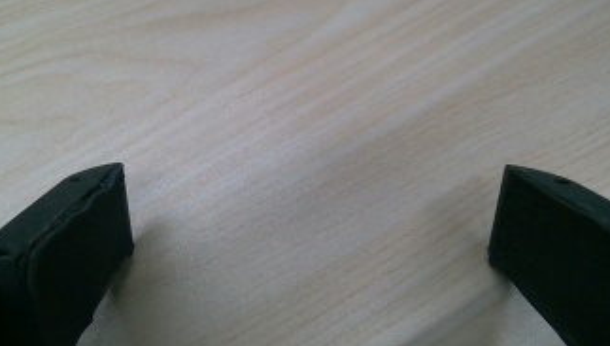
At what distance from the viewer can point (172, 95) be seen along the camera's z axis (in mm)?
117

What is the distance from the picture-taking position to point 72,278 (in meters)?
0.065

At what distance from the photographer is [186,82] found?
11.9 cm

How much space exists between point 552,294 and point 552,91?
72mm

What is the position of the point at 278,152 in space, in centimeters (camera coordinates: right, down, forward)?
(-0.7, -0.6, 11.1)

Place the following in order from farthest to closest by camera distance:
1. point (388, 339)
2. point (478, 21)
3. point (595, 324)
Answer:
point (478, 21) → point (388, 339) → point (595, 324)

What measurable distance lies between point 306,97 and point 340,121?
0.013 meters

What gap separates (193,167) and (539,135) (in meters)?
0.095

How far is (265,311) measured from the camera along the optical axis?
0.305ft

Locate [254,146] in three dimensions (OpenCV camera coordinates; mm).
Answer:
(-14, -7, 111)

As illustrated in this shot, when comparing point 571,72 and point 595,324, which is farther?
point 571,72

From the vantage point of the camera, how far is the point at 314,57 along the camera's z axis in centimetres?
12.6

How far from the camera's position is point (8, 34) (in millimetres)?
124

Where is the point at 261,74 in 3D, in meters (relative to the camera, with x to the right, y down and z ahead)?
(-0.013, -0.030, 0.122)

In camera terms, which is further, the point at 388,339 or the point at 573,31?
the point at 573,31

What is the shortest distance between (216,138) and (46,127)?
4.9 centimetres

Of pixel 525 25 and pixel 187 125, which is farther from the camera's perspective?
pixel 525 25

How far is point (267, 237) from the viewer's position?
10.0 cm

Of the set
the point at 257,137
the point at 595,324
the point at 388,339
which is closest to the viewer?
the point at 595,324

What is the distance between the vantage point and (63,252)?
6.3 centimetres

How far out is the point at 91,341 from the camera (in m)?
0.088

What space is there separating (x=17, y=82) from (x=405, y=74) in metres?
0.117

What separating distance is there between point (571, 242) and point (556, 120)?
0.061 meters
